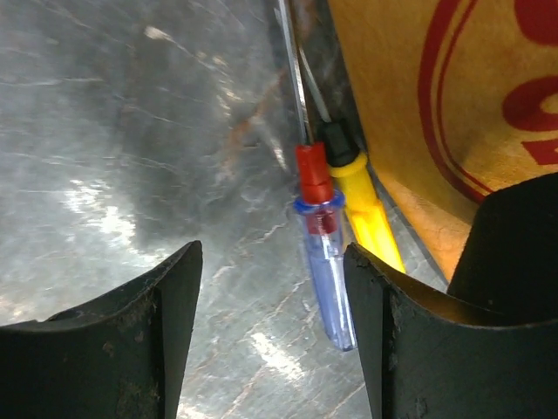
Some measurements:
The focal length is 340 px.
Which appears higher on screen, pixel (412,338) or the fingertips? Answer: The fingertips are higher in the picture.
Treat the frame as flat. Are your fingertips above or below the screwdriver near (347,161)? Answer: In the frame, the fingertips are below the screwdriver near (347,161).
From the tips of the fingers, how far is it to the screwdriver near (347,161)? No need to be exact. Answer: My estimate: 5 centimetres.
